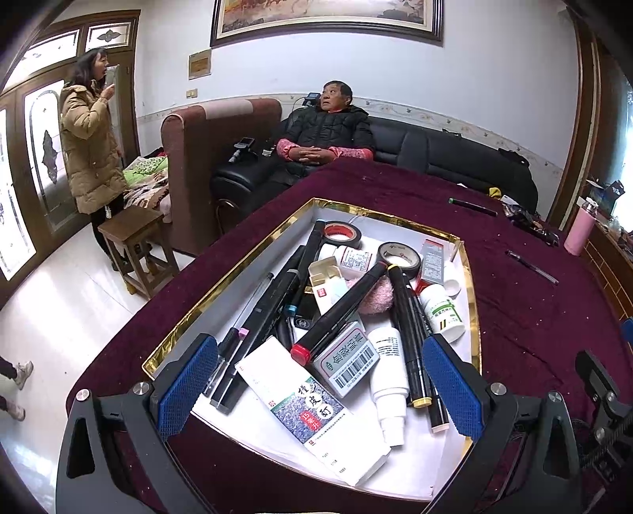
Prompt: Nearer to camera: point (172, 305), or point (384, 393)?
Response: point (384, 393)

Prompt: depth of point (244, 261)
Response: about 8.9 inches

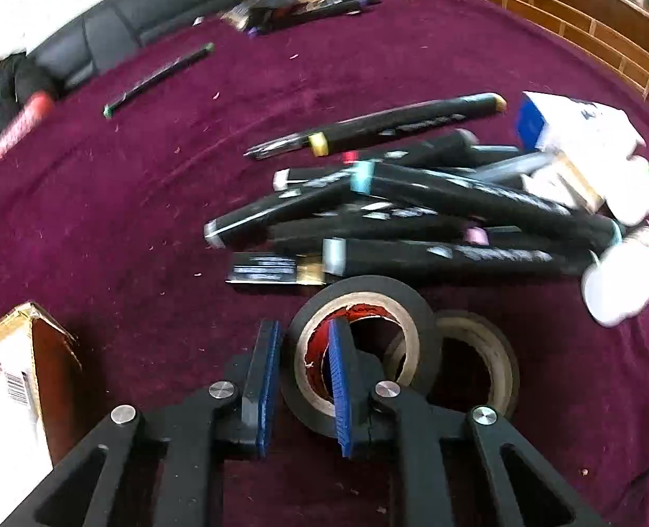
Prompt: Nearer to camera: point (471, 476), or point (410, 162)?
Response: point (471, 476)

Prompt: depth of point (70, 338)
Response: about 5.8 inches

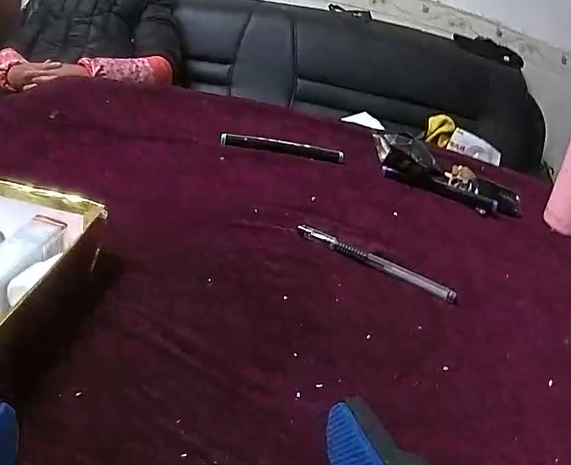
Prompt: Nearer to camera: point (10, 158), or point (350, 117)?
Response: point (10, 158)

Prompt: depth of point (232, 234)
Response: about 15.6 inches

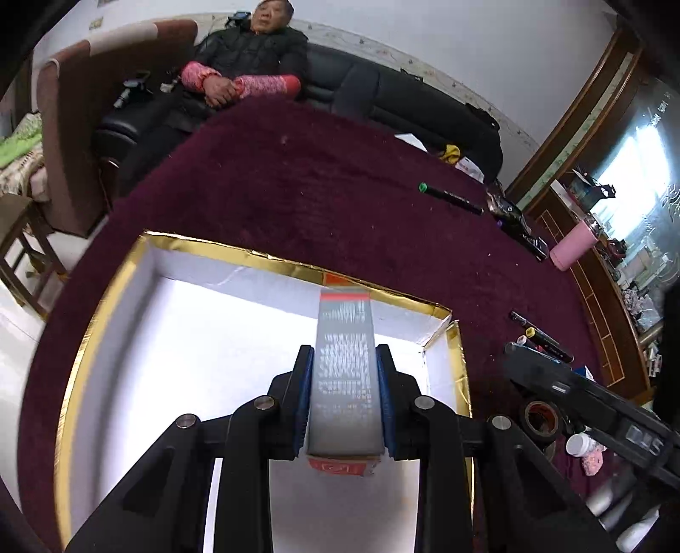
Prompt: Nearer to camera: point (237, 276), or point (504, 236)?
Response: point (237, 276)

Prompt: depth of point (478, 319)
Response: about 10.1 inches

